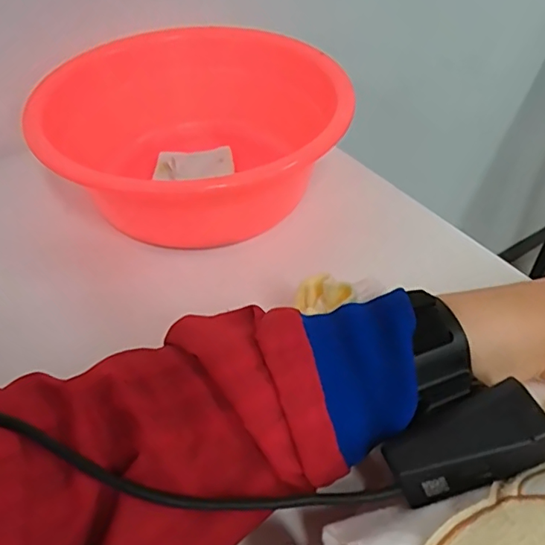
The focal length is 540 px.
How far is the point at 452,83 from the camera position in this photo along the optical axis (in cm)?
96.4

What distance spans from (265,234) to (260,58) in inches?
7.93

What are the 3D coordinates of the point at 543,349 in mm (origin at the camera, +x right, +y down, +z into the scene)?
(132, 38, 261)

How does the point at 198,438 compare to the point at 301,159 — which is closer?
the point at 198,438

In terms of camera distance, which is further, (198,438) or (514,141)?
(514,141)

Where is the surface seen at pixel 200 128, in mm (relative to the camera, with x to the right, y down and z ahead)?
(-73, -147, 548)

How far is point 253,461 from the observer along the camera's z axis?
0.242 metres

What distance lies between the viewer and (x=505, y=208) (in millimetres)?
1268

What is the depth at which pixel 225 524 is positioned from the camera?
9.48 inches

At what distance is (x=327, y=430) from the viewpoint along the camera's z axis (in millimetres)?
242

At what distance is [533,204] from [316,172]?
3.471ft

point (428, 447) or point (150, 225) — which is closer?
point (428, 447)

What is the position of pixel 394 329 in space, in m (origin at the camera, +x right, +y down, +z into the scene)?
(0.057, 0.027, 0.251)

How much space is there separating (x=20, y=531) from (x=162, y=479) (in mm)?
57

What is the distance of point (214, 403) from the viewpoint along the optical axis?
24.0 cm

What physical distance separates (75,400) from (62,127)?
0.286m

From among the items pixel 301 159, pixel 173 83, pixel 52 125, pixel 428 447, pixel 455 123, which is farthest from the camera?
pixel 455 123

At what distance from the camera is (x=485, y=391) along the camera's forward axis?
243mm

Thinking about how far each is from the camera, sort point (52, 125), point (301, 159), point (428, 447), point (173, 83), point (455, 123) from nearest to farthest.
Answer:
point (428, 447) < point (301, 159) < point (52, 125) < point (173, 83) < point (455, 123)

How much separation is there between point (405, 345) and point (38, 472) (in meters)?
0.163

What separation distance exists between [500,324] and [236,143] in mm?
377

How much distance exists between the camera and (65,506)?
0.710 feet

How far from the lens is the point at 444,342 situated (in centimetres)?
25.1
